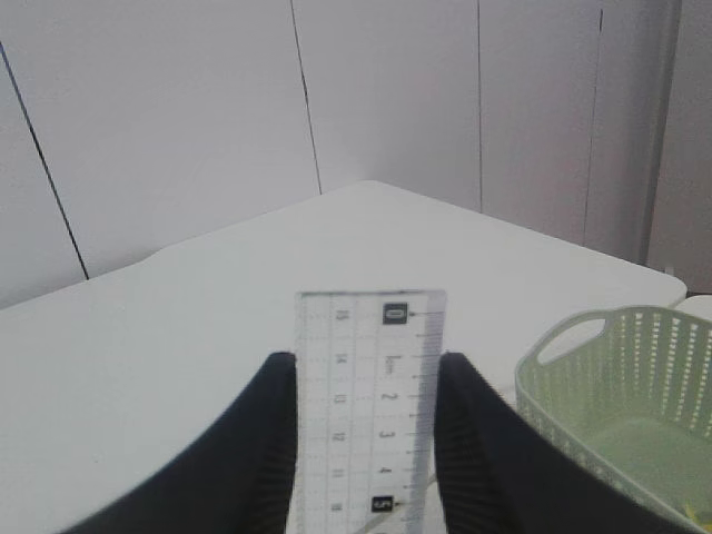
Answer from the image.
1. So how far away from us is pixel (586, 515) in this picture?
6.4 centimeters
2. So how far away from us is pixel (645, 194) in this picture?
151.3 centimeters
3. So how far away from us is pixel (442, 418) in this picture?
10.9 centimeters
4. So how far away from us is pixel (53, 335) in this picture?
61.5 centimeters
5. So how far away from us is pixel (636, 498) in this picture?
25.8 centimeters
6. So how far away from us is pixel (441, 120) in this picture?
102.0 centimeters
